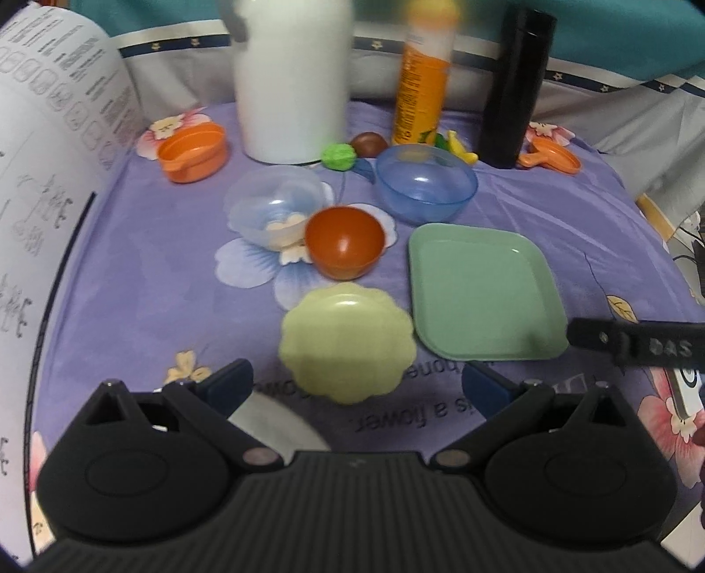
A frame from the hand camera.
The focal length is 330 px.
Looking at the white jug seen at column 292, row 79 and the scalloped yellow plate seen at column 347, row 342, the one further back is the white jug.
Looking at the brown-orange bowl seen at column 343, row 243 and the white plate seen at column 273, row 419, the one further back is the brown-orange bowl.
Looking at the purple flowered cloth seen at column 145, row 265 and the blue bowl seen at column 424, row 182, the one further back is the blue bowl.
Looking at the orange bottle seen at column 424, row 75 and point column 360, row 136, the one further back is point column 360, row 136.
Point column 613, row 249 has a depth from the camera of 31.6 cm.
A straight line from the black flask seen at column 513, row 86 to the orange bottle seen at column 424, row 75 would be 12.1 cm long.
